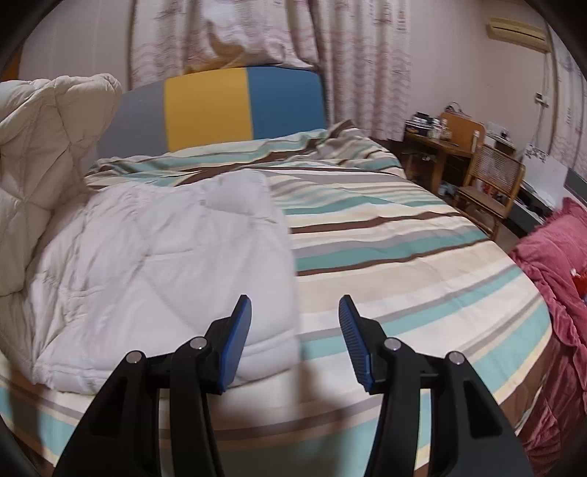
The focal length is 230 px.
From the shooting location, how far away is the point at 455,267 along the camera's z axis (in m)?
0.252

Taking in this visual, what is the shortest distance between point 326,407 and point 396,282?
16.0 centimetres

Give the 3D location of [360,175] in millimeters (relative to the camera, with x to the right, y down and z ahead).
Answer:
(156, -162, 486)

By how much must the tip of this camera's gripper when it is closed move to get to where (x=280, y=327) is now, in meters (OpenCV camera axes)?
(-0.010, 0.022, 0.025)

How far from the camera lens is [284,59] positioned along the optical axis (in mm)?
833

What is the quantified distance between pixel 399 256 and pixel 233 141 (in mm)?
881

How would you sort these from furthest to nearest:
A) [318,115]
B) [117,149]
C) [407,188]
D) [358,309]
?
[318,115], [117,149], [407,188], [358,309]

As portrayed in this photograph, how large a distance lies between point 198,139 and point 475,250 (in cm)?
101.1

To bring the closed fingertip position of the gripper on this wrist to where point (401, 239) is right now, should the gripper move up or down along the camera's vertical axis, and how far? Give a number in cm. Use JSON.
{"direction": "up", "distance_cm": 4.7}

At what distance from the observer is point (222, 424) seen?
0.120m

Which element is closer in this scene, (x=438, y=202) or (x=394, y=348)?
(x=394, y=348)

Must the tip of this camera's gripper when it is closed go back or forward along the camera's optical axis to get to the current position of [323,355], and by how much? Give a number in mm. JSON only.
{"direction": "forward", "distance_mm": 44}

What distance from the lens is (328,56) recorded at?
0.843 metres

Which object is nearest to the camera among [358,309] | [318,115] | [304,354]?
[304,354]

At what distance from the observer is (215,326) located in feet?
0.290

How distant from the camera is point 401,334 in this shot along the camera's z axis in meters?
0.187

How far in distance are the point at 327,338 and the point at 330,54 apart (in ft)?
4.142

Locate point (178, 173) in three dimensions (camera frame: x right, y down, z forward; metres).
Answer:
(-0.409, -0.261, 0.706)

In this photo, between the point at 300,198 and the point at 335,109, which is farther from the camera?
the point at 335,109

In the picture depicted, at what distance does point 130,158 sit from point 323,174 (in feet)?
2.706

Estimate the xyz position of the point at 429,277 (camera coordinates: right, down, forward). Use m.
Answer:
(0.169, 0.039, 0.241)

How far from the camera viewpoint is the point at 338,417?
0.128 m

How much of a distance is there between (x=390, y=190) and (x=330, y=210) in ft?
0.566

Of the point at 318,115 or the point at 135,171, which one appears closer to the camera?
the point at 135,171

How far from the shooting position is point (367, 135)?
4.038ft

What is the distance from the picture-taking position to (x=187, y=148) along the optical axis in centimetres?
81.2

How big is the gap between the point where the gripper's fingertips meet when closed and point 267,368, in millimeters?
58
